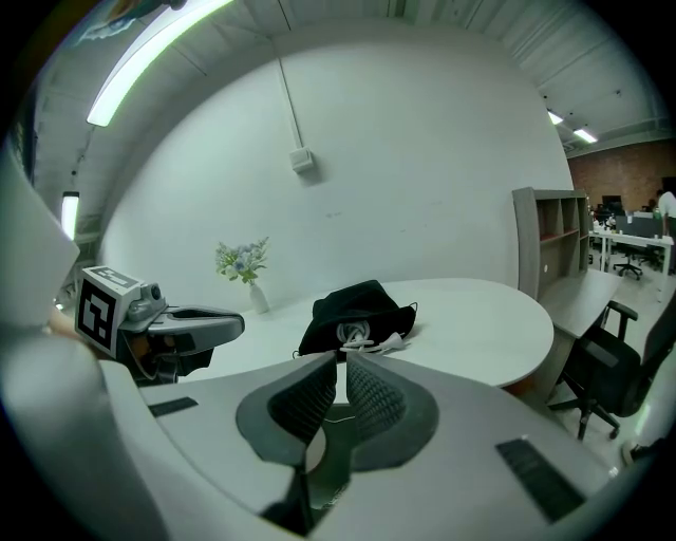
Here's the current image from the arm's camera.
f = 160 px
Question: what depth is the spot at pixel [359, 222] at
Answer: 64.7 centimetres

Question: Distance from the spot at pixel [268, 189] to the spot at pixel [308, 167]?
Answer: 20.7 centimetres

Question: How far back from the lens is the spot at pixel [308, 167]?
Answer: 59.6 centimetres

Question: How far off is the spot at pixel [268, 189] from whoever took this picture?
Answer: 64.0 centimetres

